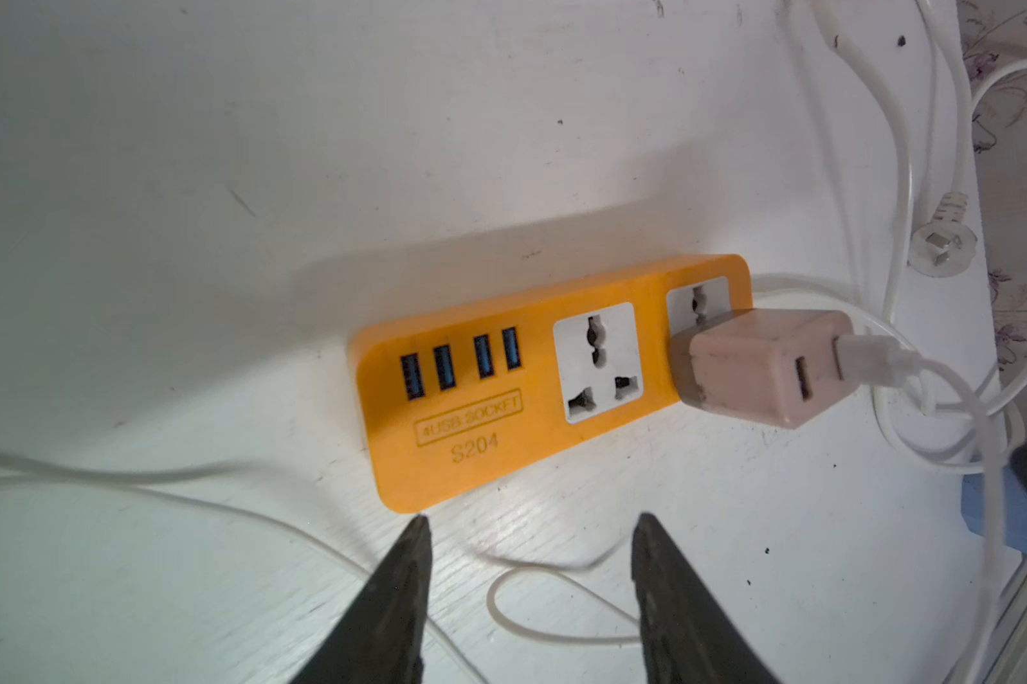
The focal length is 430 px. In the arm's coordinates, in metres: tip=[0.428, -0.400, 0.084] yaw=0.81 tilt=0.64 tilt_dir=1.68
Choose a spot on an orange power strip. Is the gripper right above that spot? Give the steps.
Orange power strip: pixel (489, 382)
Spot straight below the gripper: (479, 470)
Gap right in the image ≈ 0.003 m
Gap up in the image ≈ 0.025 m
Image right, in the arm's axes = (cos(yaw), sin(yaw)) = (cos(0.81), sin(0.81)) = (0.689, 0.724)
Image up, in the arm's axes = (-sin(yaw), cos(yaw)) = (-0.724, 0.689)
Move = gap right × image right + gap up × image up = 0.003 × (0.689, 0.724) + 0.025 × (-0.724, 0.689) = (-0.016, 0.019) m
Goal = tip + move = (0.428, -0.400) + (-0.016, 0.019) = (0.412, -0.381) m
Length of the move = √((-0.016)² + 0.019²) = 0.025 m
Lined up (within 0.02 m)? 0.025 ≥ 0.02, so no
